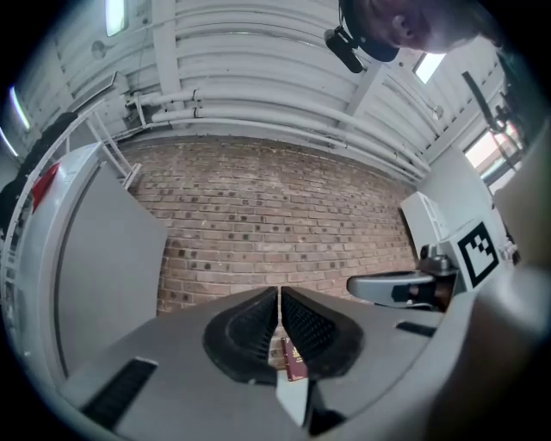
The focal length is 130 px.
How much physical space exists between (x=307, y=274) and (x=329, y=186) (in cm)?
76.7

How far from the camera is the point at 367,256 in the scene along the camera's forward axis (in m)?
0.85

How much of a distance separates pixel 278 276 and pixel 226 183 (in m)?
0.71

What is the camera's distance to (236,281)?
63.2 cm

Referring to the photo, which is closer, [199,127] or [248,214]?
[248,214]

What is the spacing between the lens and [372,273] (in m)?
0.80

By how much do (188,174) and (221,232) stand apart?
0.57 meters

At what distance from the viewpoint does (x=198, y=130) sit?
1.11m

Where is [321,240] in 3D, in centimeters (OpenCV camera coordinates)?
(30.5, 13.6, 83.2)

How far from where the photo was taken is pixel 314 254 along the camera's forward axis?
78.2 cm

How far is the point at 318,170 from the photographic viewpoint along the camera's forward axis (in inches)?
45.01

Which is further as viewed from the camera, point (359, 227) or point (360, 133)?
point (360, 133)

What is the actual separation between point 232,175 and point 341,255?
0.97 metres

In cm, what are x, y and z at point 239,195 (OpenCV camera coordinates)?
(-24.7, -17.4, 86.0)

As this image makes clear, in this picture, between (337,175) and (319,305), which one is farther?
(337,175)

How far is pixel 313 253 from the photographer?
78.3 cm

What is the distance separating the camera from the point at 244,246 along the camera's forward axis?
720 mm
